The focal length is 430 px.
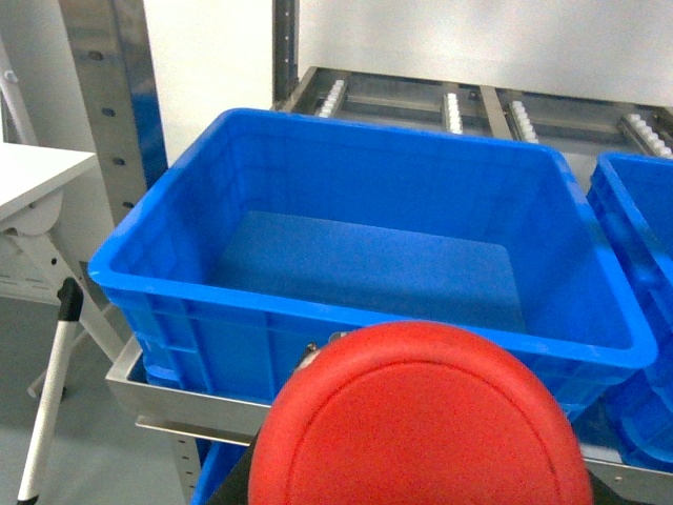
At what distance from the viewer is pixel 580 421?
41.1 cm

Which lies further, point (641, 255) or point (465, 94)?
point (465, 94)

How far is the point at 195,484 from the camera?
771 mm

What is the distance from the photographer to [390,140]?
0.538 meters

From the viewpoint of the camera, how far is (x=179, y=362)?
15.12 inches

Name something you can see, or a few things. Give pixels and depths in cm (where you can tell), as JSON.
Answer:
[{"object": "blue box", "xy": [357, 322]}, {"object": "red button", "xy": [421, 420], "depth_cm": 7.1}]

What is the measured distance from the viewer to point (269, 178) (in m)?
0.597

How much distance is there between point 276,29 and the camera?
90.9cm

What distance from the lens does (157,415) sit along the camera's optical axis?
1.462 feet

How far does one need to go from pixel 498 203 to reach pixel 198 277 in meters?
0.401

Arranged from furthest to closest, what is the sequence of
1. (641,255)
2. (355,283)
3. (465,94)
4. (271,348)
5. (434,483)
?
(465,94) > (355,283) > (641,255) > (271,348) > (434,483)

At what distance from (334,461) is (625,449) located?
440mm

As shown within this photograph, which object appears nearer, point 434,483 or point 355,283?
point 434,483

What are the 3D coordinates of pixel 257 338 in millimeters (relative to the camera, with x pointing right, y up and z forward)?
(-70, -60, 336)

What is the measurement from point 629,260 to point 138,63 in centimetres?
50.6

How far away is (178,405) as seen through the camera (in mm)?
423

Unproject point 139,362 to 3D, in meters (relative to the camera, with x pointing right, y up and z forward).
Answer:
(-0.213, -0.104, 0.437)

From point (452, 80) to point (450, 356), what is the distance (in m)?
1.151
